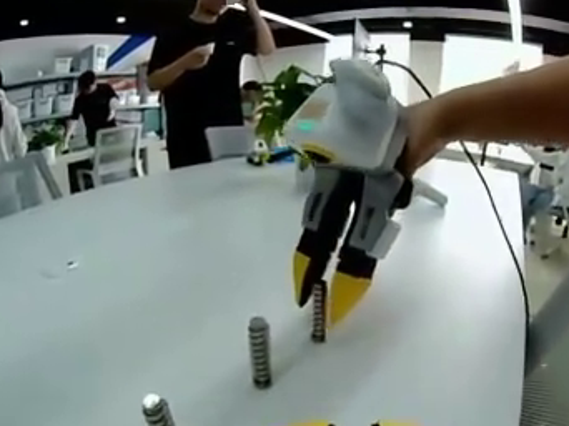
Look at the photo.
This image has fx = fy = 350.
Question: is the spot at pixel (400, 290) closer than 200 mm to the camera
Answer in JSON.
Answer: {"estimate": false}

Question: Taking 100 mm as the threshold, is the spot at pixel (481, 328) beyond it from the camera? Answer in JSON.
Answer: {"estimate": true}

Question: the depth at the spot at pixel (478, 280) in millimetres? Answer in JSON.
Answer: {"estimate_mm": 406}

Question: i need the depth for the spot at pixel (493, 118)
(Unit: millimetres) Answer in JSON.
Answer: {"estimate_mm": 249}

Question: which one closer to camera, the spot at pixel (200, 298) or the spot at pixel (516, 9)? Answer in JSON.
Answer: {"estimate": "spot at pixel (200, 298)"}

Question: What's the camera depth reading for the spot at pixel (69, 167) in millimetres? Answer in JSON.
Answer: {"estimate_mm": 2746}

